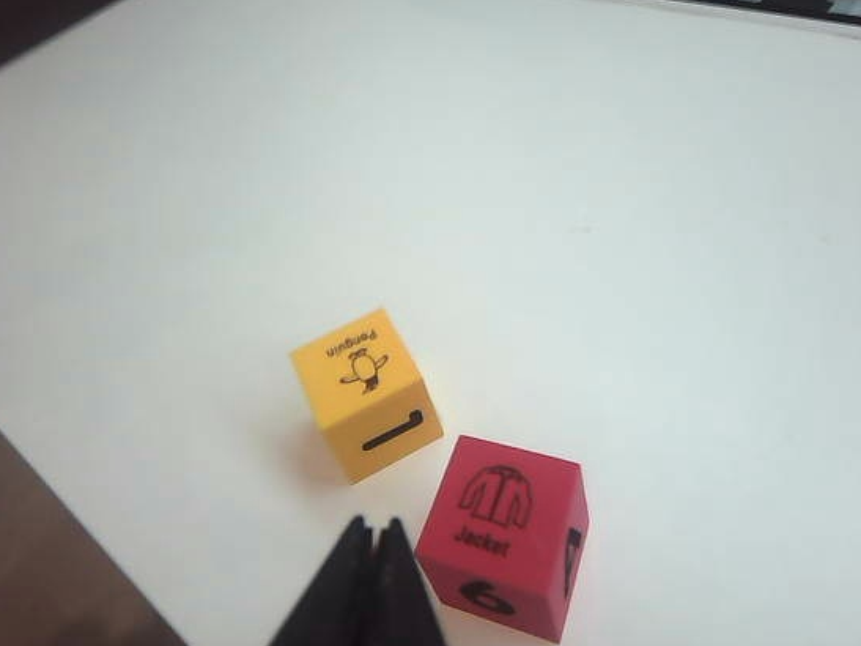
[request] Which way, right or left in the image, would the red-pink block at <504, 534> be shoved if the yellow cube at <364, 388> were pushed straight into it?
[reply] Right.
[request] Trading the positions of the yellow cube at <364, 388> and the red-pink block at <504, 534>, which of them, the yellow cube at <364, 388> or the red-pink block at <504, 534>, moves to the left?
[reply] The red-pink block.
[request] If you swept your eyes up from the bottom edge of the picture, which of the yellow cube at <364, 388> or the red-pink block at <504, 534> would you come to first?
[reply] The red-pink block.
